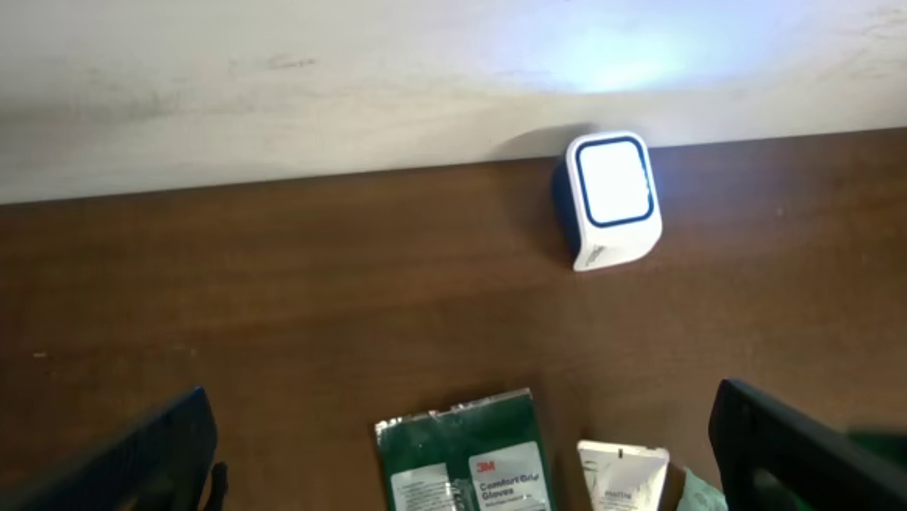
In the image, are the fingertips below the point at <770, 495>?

no

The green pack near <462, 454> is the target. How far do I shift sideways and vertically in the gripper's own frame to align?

0.1 inches left and 11.5 inches down

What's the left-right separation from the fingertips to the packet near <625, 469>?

5.4 inches right

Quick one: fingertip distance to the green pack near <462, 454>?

14.8 inches

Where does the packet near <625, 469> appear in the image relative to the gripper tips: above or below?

below

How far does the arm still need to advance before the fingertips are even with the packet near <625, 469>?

8.9 inches

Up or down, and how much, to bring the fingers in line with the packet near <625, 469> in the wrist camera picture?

11.7 inches down

